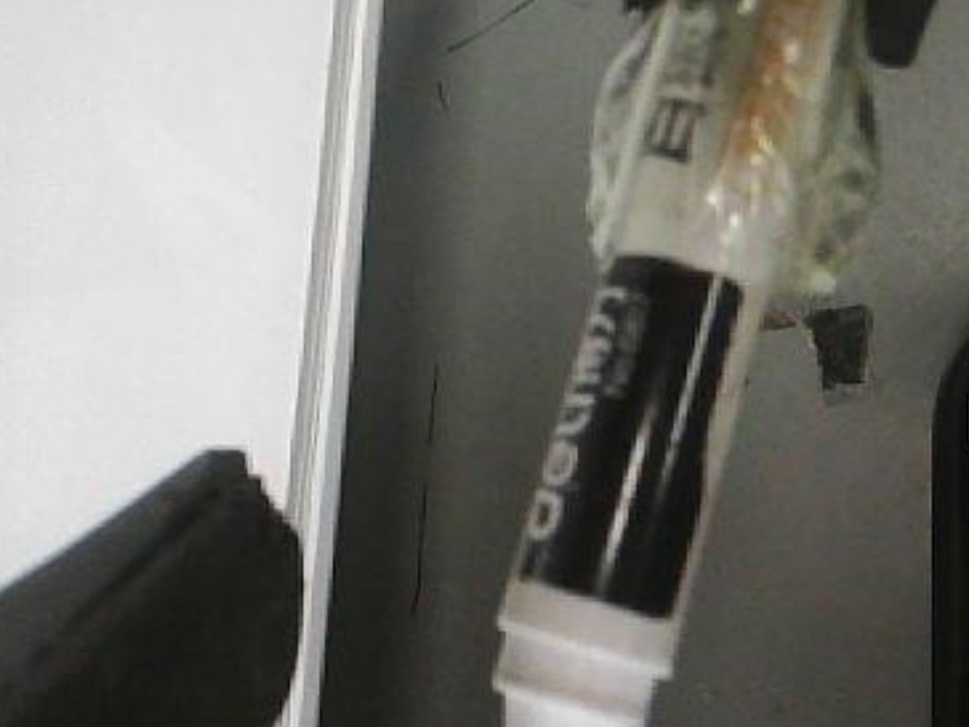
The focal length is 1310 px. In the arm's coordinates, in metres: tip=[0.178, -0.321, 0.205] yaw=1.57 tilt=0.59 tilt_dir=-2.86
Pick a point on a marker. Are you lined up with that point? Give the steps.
Marker: pixel (736, 83)
Where the gripper would land: (641, 631)
Gap right in the image ≈ 0.008 m
Gap up in the image ≈ 0.051 m
Image right, in the arm's axes = (cos(yaw), sin(yaw)) = (cos(1.57), sin(1.57)) = (0.001, 1.000)
Image up, in the arm's axes = (-sin(yaw), cos(yaw)) = (-1.000, 0.001)
Move = gap right × image right + gap up × image up = 0.008 × (0.001, 1.000) + 0.051 × (-1.000, 0.001) = (-0.051, 0.008) m
Goal = tip + move = (0.178, -0.321) + (-0.051, 0.008) = (0.127, -0.313) m
Length of the move = √((-0.051)² + 0.008²) = 0.052 m
Lined up (within 0.02 m)? 0.052 ≥ 0.02, so no
